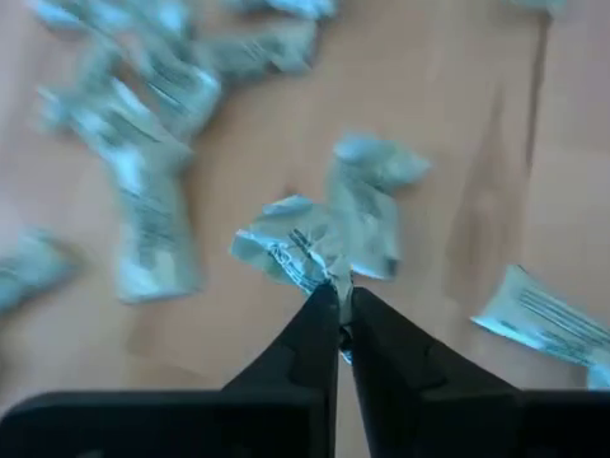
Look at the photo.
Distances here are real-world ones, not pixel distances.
From point column 474, row 260 to point column 192, row 302 it is 0.10 m.
Looking through the camera, point column 192, row 302 is about 0.15 m away.
Point column 14, row 339 has a depth from the camera of 0.16 m.
The distance from point column 369, row 393 to point column 14, row 339 is 0.15 m.
